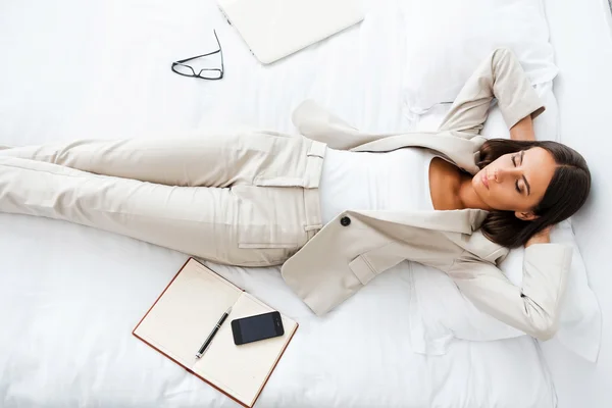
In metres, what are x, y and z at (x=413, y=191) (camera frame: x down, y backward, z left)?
(-0.04, -1.37, -0.30)

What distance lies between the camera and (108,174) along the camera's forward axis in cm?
135

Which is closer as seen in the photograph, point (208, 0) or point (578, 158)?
point (578, 158)

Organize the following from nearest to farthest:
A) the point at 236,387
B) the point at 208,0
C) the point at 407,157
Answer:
the point at 236,387, the point at 407,157, the point at 208,0

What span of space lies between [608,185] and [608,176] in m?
0.02

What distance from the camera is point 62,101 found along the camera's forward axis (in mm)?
1483

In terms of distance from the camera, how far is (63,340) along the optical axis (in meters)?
1.19

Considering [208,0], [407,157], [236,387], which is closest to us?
[236,387]

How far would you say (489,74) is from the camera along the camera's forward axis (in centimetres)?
144

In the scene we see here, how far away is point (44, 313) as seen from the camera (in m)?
1.22

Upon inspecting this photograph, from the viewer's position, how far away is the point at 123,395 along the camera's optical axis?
1168 millimetres

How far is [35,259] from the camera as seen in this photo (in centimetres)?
127

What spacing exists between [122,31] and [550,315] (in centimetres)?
154

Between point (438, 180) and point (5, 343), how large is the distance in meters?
1.22

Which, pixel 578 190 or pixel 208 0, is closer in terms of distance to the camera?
pixel 578 190

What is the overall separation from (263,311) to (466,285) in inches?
21.3

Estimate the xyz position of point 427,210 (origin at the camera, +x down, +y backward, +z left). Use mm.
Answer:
(18, -1337, -337)

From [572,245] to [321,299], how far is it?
678mm

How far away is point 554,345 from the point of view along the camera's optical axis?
129 centimetres

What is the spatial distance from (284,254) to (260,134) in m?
0.35

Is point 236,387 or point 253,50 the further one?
point 253,50

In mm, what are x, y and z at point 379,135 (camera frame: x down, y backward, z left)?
(-210, -1478, -226)

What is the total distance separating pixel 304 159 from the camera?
54.1 inches
